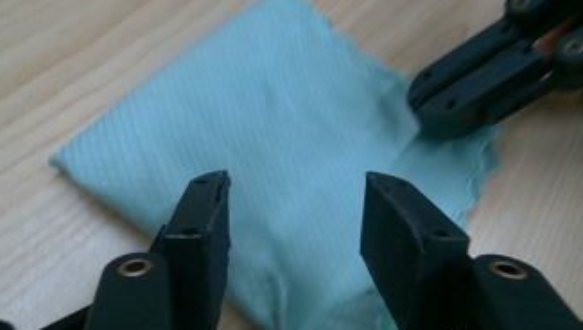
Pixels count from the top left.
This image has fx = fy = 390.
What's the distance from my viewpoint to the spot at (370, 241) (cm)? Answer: About 9.5 cm.
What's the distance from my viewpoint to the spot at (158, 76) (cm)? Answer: The depth is 15.3 cm.
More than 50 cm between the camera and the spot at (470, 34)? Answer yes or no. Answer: No
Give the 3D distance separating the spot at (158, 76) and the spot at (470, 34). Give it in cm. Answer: approx 16.4 cm
